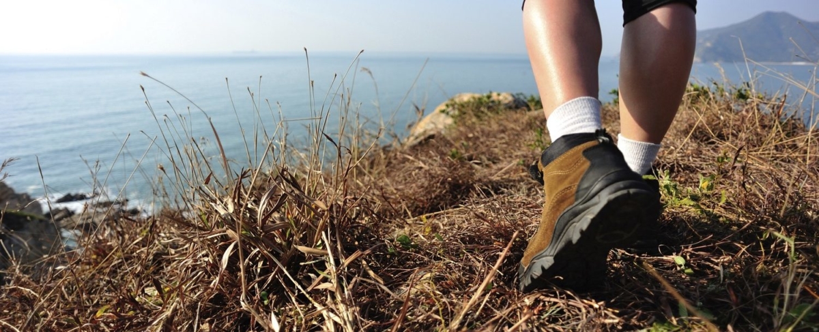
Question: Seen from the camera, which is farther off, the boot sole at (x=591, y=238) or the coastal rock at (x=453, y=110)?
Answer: The coastal rock.

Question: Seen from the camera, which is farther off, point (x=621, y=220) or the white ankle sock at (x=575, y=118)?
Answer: The white ankle sock at (x=575, y=118).

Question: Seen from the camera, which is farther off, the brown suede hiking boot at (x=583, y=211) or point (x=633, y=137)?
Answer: Point (x=633, y=137).

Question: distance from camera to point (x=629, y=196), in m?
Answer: 0.624 m.

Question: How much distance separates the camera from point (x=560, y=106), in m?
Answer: 0.771 m.

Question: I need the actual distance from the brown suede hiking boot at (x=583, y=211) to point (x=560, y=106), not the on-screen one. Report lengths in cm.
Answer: 17.9 cm.

